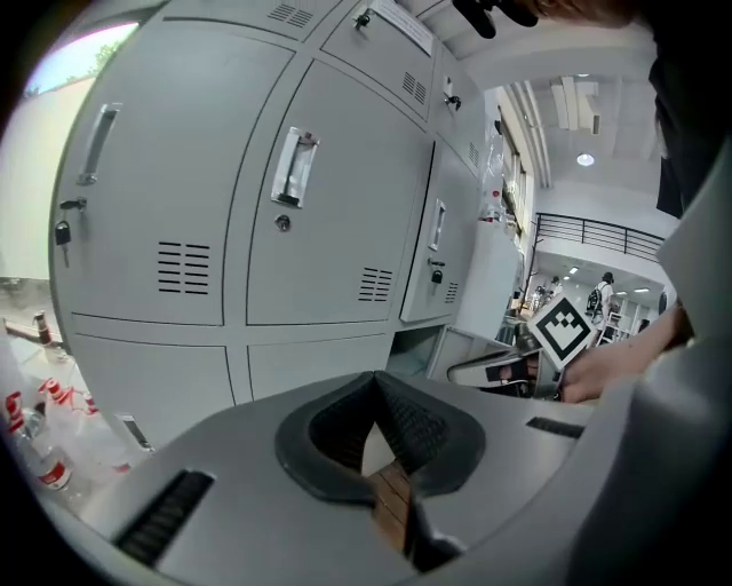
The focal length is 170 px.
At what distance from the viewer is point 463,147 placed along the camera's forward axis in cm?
37.3

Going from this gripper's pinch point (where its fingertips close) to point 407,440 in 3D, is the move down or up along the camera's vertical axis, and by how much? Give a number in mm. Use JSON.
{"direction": "down", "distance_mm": 22}

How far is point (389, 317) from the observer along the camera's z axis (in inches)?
14.27

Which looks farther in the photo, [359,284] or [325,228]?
[359,284]

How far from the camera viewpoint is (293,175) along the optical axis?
0.189 m

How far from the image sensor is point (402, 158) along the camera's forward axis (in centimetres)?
27.5

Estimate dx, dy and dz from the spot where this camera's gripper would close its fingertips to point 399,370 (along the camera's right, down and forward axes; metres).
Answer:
(0.106, 0.238, 0.487)

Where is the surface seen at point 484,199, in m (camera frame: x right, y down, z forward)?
(0.551, -0.437, 0.674)

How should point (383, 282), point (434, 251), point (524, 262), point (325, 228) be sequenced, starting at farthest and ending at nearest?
point (524, 262) → point (434, 251) → point (383, 282) → point (325, 228)

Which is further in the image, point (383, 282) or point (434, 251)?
point (434, 251)

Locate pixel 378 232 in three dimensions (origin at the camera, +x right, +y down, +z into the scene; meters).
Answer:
(0.016, -0.102, 0.291)

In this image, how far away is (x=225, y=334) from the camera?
0.620 ft

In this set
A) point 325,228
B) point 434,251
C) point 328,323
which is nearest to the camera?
point 325,228

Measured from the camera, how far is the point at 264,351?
22.6 centimetres

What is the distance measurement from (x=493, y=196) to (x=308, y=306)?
92.9 centimetres

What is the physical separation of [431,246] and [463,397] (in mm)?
333

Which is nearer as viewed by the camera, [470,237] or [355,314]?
[355,314]

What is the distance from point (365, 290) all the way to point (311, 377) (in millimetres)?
187

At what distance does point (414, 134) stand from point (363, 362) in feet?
1.609

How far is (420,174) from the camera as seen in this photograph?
310mm

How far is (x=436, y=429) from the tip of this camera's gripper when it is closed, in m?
0.057

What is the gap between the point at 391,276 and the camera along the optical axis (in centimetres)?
33.5

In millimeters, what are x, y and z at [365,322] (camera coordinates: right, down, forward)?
(-6, 59, 328)

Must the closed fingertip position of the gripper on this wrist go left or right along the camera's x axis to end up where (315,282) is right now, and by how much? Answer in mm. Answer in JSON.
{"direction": "left", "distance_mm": 87}

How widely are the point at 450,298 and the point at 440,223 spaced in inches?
9.11

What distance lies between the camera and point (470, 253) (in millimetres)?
513

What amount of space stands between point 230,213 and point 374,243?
0.714 feet
